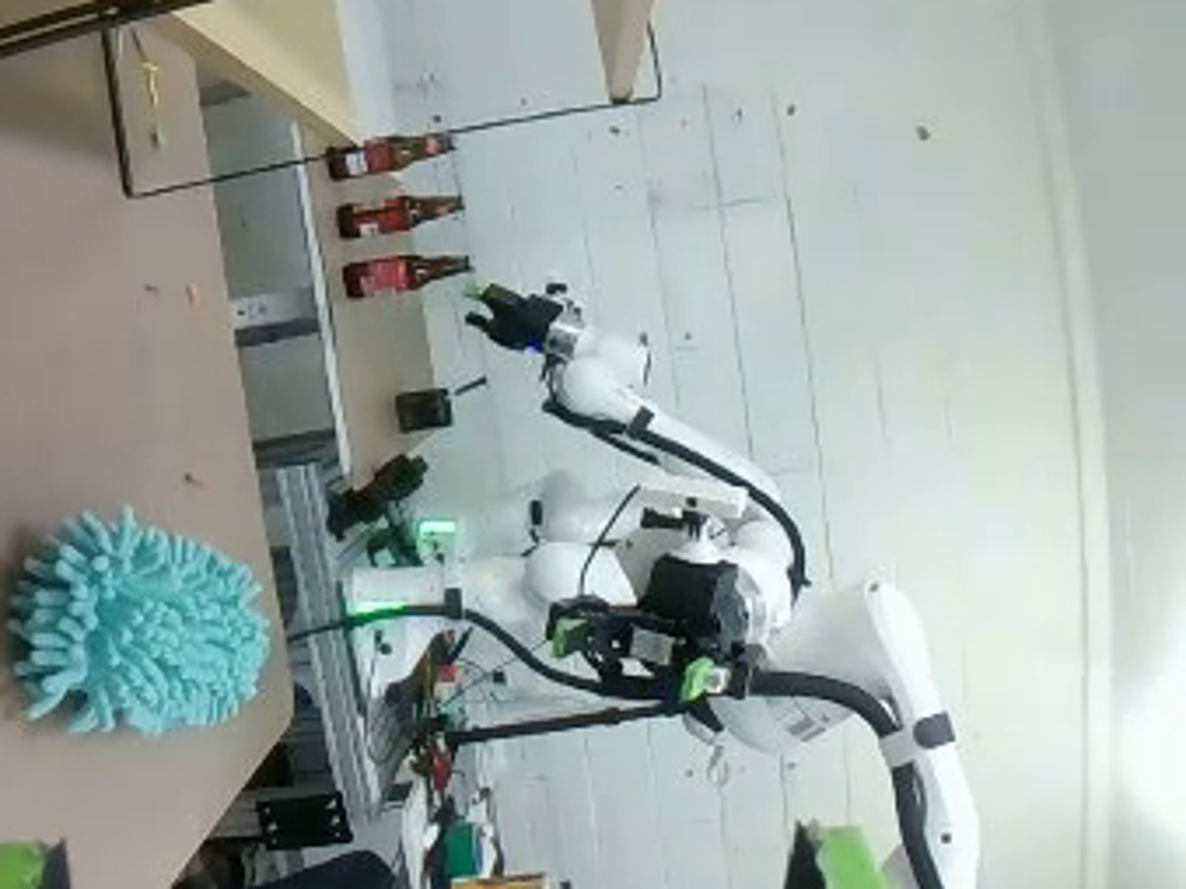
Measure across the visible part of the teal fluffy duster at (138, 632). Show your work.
Actual span ≈ 10.4 cm
Edge pixels: (138, 523), (138, 729)
Span in pixels = 729 − 523 = 206 px
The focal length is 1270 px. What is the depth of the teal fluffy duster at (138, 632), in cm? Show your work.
Depth = focal length × actual span ÷ span in pixels = 1270 × 10.4 ÷ 206 = 64.1 cm
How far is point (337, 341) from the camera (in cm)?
169.8
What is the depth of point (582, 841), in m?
3.198
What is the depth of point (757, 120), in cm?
289.2
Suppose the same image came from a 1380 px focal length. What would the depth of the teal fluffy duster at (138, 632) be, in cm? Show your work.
Depth = focal length × actual span ÷ span in pixels = 1380 × 10.4 ÷ 206 = 69.7 cm
